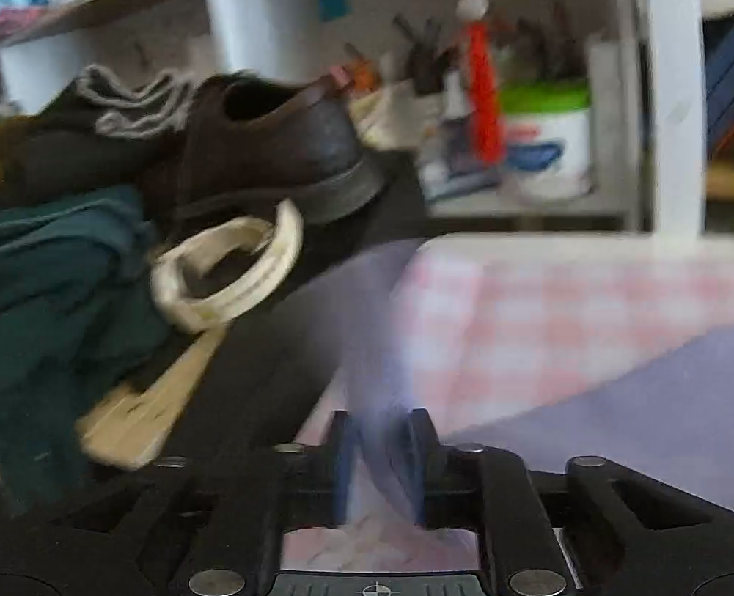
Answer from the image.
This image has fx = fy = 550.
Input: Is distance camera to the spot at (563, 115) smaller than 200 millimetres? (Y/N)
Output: N.
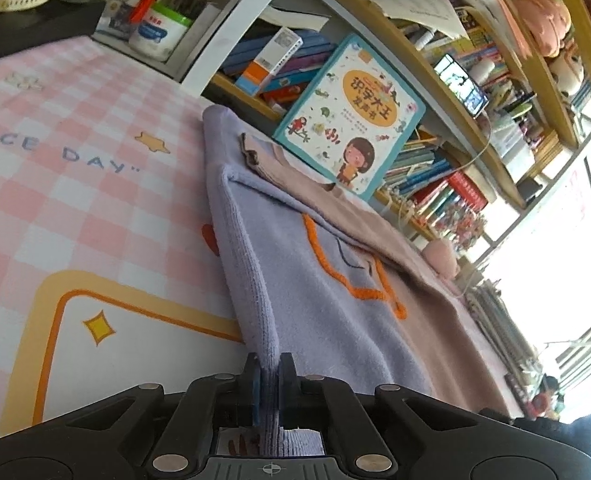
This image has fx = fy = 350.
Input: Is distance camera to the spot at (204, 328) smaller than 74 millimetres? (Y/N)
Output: N.
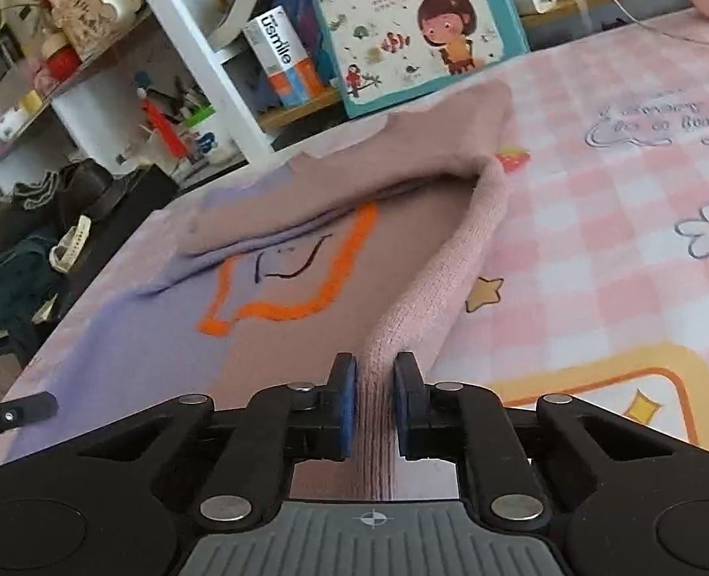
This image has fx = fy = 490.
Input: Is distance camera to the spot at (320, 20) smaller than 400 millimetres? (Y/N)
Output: N.
